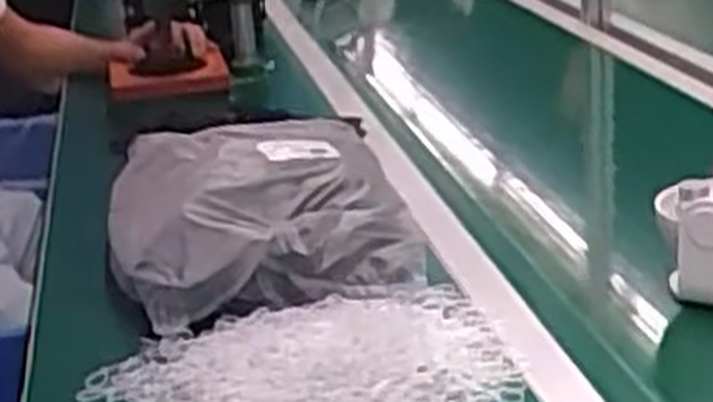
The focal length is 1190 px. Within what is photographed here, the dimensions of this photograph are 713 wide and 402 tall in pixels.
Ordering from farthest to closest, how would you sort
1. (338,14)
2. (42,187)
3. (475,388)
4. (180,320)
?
1. (338,14)
2. (42,187)
3. (180,320)
4. (475,388)

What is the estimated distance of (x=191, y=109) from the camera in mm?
1457

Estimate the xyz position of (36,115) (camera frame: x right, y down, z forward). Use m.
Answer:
(-0.530, -0.143, 2.039)

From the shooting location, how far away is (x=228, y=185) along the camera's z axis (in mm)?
1013

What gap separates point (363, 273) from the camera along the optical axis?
0.961m

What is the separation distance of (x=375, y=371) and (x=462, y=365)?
62 millimetres

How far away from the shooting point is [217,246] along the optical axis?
3.110 ft

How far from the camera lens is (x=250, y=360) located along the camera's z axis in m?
0.834

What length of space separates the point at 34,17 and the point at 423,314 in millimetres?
963

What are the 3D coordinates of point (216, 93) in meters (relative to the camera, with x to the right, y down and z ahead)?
(-0.173, -0.133, 1.500)

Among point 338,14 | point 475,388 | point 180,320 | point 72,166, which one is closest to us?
point 475,388

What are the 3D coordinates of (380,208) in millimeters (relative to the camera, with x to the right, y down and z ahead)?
(21, 6, 1004)

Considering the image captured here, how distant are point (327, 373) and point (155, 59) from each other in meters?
0.785

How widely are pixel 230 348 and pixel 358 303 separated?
11.3cm

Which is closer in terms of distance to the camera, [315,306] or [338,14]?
[315,306]

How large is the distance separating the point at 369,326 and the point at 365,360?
0.149ft

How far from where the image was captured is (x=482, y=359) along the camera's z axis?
0.840 metres

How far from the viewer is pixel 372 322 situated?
880 millimetres

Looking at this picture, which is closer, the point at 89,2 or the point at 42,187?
the point at 42,187

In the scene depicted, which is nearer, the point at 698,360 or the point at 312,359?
the point at 312,359

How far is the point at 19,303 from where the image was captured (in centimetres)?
144.4

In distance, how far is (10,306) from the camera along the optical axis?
4.749 feet

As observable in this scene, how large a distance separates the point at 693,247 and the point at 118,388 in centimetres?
43.1
